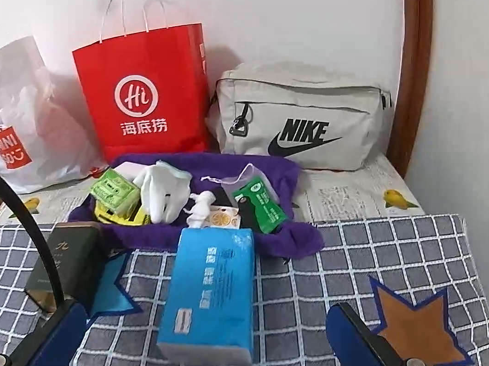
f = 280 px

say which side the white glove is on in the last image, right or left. Left
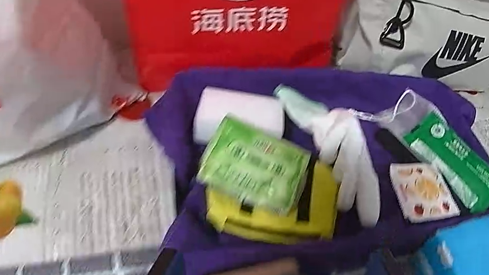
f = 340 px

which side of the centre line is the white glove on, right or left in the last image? Right
